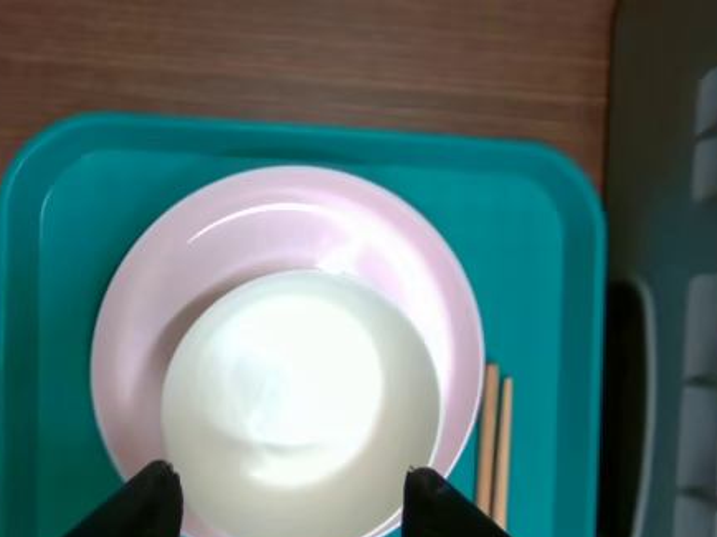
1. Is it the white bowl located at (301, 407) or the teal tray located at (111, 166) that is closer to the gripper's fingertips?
white bowl
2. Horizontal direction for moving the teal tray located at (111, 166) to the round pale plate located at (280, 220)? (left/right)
right
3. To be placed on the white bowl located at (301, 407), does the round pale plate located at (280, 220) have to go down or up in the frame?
down
